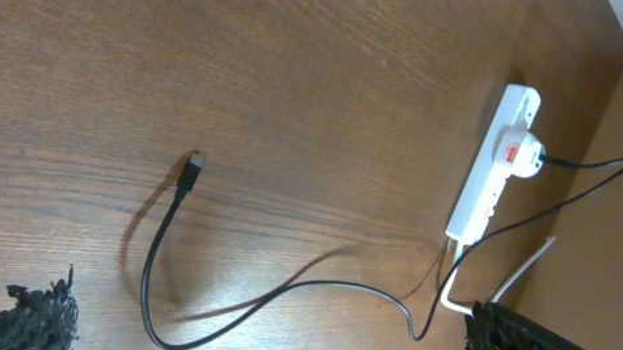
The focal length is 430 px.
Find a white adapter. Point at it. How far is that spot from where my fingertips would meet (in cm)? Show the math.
Where the fingertips would meet: at (275, 322), depth: about 9.5 cm
White adapter: at (510, 150), depth: about 49.3 cm
Forward = object depth - fingertip depth = 49.3 - 9.5 = 39.8 cm
Right of the fingertips: about 26.9 cm
Down from the fingertips: about -5.8 cm
Distance = sqrt(forward^2 + right^2 + down^2) = sqrt(39.8^2 + 26.9^2 + (-5.8)^2) = 48.4 cm
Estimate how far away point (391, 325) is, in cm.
54.1
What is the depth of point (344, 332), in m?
0.478
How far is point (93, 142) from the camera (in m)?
0.245
